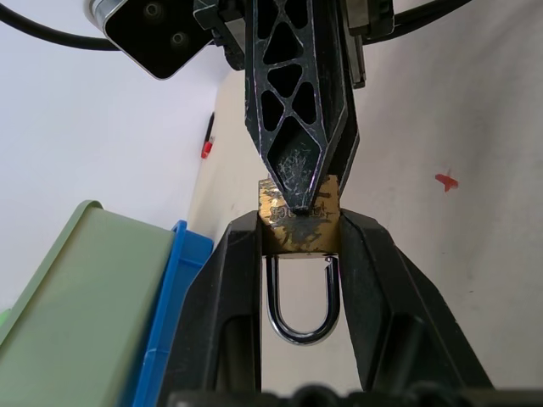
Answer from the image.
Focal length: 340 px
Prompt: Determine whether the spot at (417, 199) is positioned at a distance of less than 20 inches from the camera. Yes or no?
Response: yes

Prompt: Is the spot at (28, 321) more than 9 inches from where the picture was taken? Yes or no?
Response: yes

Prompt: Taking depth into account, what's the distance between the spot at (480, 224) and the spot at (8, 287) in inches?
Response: about 27.0 inches

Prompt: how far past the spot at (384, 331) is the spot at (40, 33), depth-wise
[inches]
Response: about 3.8 inches

